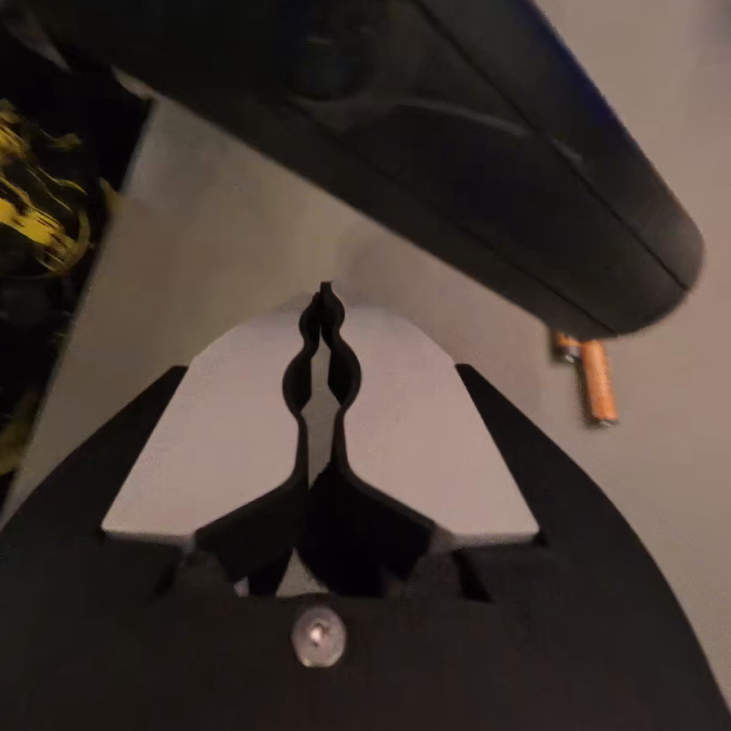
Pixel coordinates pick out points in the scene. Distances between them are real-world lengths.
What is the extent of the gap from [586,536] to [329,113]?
68 mm

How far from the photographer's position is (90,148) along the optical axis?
283mm

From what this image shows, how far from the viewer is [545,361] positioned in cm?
23.6

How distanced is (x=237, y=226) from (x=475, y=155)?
0.759 ft

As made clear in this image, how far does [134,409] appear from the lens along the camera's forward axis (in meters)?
0.081

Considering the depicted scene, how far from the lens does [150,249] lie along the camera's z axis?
269mm

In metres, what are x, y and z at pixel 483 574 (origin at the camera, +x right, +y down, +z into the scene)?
(0.015, 0.026, 0.064)

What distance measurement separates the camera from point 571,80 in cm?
6.9

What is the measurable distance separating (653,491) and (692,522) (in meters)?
0.017

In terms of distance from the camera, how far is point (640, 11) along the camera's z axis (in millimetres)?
291

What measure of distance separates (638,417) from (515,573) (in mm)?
192

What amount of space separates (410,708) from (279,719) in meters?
0.013

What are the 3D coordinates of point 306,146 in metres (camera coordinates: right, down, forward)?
(-0.009, -0.031, 0.060)

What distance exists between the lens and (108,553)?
6.0 cm

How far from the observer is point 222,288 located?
0.848 feet

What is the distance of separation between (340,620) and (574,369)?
0.209 meters

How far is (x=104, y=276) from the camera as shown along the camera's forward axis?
0.266 meters

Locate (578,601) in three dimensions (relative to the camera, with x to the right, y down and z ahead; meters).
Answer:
(0.026, 0.029, 0.063)
